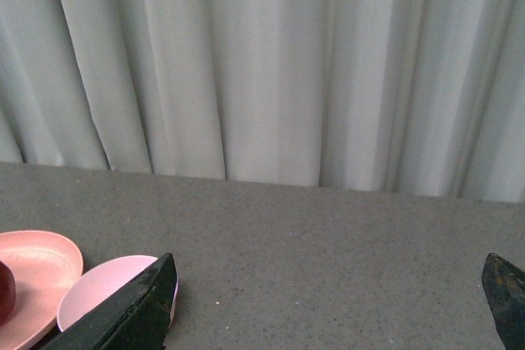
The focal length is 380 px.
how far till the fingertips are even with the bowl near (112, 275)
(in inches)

9.6 in.

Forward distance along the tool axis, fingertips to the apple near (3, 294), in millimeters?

206 mm.

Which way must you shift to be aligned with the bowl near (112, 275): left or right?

Left.

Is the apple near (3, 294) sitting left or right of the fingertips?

Left.

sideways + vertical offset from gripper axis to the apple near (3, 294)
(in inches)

Left 12.5 in / down 9.3 in.

